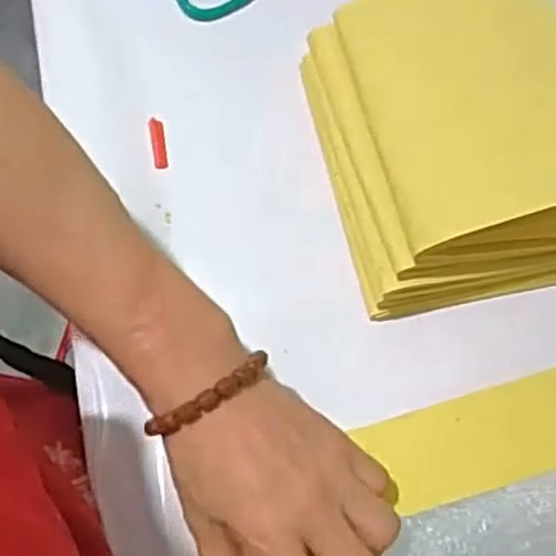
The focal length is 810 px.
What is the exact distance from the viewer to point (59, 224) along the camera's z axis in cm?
32.4

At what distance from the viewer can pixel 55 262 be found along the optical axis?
32.6cm

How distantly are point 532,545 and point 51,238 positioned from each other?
0.27 meters

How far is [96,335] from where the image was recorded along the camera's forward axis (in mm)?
342

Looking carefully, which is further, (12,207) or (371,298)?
(371,298)

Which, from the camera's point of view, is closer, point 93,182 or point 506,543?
point 93,182

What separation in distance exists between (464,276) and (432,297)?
0.076 feet

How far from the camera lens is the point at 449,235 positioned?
1.263 feet

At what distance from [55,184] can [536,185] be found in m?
0.22

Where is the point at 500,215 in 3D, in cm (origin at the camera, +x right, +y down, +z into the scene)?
(10.5, -2.9, 37.8)

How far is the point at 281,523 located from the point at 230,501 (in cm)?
2.3

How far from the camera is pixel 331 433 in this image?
0.37m

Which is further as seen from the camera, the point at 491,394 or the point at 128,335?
the point at 491,394

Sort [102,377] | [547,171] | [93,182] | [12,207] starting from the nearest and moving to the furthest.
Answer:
[12,207] < [93,182] < [547,171] < [102,377]

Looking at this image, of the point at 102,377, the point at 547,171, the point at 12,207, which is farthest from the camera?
the point at 102,377

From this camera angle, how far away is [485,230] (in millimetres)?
386

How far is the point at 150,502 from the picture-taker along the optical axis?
395 millimetres

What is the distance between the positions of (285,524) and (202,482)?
38 mm

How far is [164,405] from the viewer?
34.2 cm

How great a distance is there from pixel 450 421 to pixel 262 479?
12.0cm

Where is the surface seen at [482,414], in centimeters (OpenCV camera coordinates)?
(10.4, 6.9, 41.1)

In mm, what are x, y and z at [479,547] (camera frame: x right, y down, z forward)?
(97, 129, 392)

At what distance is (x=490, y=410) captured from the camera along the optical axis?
1.351 ft
